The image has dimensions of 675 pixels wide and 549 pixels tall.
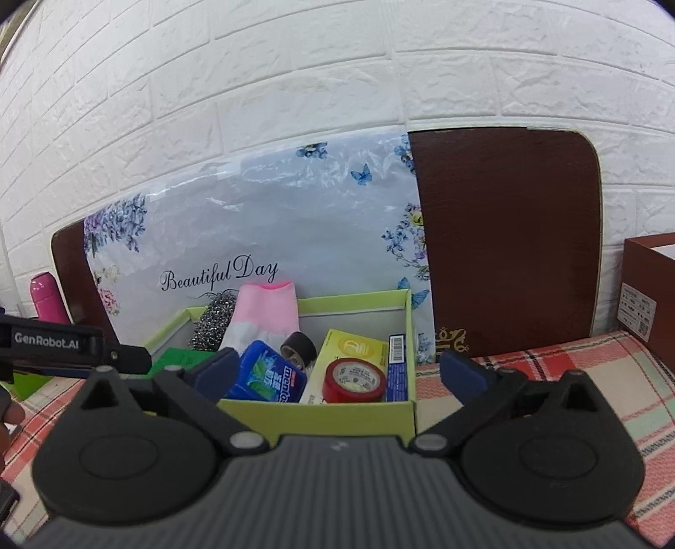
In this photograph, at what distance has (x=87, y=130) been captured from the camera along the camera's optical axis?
342 mm

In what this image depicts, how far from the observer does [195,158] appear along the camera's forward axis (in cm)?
33.3

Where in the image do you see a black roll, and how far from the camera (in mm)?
(298, 346), 284 mm

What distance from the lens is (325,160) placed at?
0.289m

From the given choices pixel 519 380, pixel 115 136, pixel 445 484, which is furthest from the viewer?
pixel 115 136

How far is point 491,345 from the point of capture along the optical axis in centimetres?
31.9

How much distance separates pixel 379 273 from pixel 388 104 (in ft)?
0.565

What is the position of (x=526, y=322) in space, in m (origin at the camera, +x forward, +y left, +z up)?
(0.302, -0.211, -0.055)

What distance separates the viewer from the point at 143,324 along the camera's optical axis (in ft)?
1.312

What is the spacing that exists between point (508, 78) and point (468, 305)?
0.249 metres

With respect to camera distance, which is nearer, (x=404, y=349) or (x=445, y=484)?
(x=445, y=484)

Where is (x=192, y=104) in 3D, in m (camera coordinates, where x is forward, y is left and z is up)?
(0.310, 0.175, 0.203)

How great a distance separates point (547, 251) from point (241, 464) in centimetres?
33.3

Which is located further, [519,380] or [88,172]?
[88,172]

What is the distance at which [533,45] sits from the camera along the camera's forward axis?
223 millimetres

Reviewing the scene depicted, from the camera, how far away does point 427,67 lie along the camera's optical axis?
26.0cm

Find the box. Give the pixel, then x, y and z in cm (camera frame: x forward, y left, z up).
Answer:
[321,416], at (17.7, 1.0, -8.7)

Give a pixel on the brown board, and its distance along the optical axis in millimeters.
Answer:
(506, 241), 281 millimeters

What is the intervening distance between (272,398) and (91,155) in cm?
46.2

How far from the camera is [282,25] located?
0.867 ft

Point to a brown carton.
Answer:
[650, 287]
